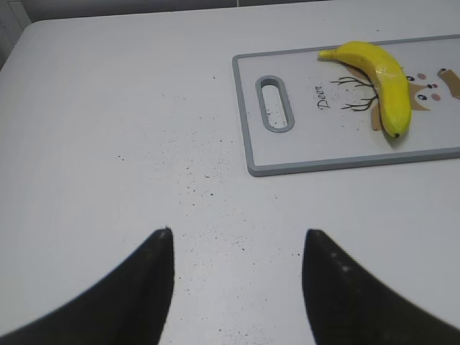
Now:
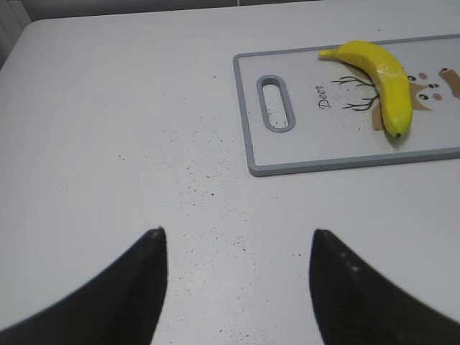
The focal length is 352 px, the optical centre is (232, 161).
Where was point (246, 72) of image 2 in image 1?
[245, 72]
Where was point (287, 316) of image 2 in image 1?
[286, 316]
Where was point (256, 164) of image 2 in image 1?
[256, 164]
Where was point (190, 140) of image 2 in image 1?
[189, 140]
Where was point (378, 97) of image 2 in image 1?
[377, 97]
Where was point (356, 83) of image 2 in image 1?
[355, 83]
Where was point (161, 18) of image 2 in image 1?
[161, 18]
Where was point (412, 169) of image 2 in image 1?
[410, 169]
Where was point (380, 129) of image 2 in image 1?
[379, 129]
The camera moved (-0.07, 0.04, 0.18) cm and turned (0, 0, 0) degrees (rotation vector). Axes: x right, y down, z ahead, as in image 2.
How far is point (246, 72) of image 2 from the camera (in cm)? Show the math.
Same point in image 1: (245, 72)
Lens distortion: small
Corrected for the turn = (245, 72) rotated by (0, 0, 0) degrees = (245, 72)
Shift in x = 245 - 246 = -1 px, too small to triangulate
Depth by eye ≈ 51.3 cm
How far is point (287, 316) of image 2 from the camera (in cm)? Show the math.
Same point in image 1: (286, 316)
Lens distortion: small
Corrected for the turn = (286, 316) rotated by (0, 0, 0) degrees = (286, 316)
Shift in x = 286 - 287 = -1 px, too small to triangulate
Depth by eye ≈ 30.9 cm
